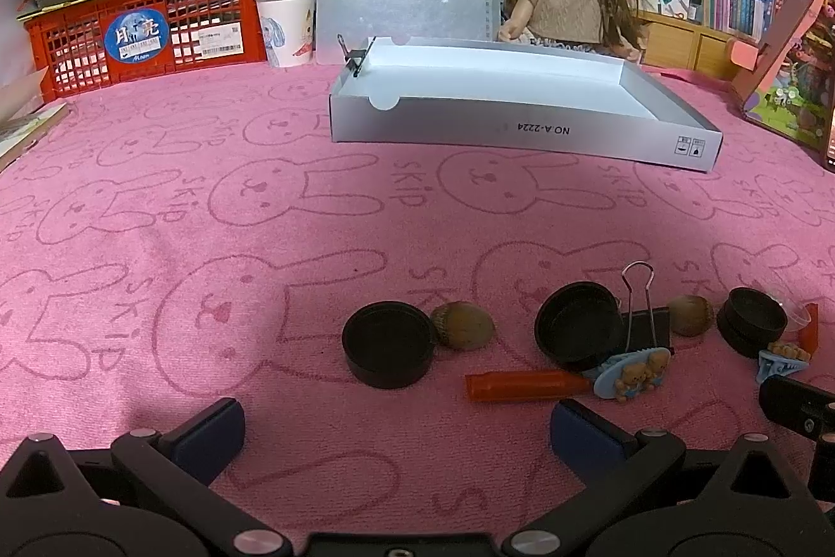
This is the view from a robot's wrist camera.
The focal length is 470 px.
Q1. If a spotlight sweeping sideways lit the walnut at <463, 324> first and then the binder clip at <644, 313>, which way was it moving, right or left?
A1. right

Q2. If you edit the photo so the bear hair clip at <634, 374> and the walnut at <463, 324> trade places, would the walnut at <463, 324> then be on the left or right of the bear hair clip at <634, 374>?
A2. right

Q3. Should a person facing the camera turn left to look at the tilted black cap at <578, 324>?
A3. yes

